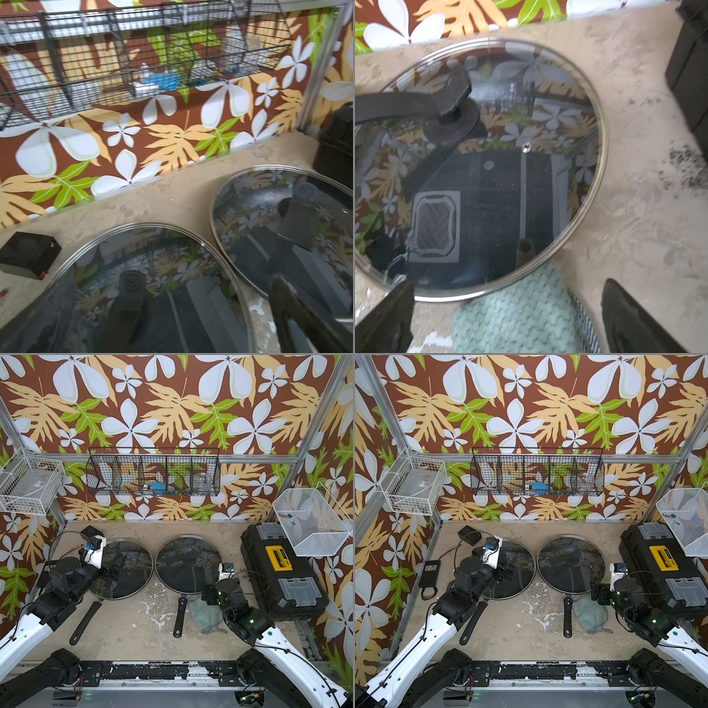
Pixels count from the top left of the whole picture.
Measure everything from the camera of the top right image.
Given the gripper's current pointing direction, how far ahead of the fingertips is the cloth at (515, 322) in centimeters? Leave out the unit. 6.3
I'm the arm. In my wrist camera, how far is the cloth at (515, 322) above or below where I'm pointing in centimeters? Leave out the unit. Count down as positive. 12.7
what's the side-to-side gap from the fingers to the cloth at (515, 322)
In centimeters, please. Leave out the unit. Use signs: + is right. 0.9
